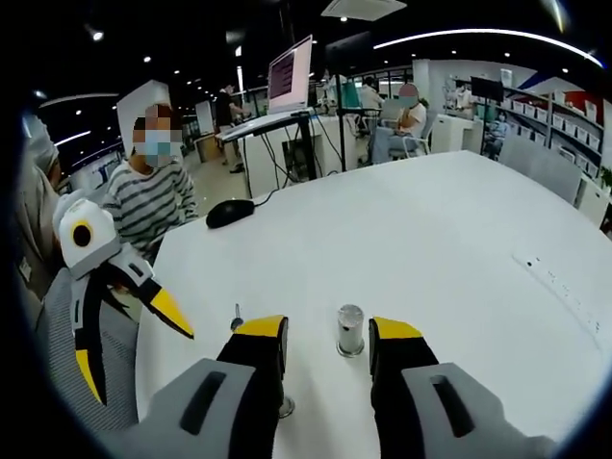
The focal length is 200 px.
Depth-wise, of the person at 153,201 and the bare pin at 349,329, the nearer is the bare pin.
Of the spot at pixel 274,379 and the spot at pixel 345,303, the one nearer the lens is the spot at pixel 274,379.
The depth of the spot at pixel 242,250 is 32.3 cm.
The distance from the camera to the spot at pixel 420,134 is 172.0 cm.
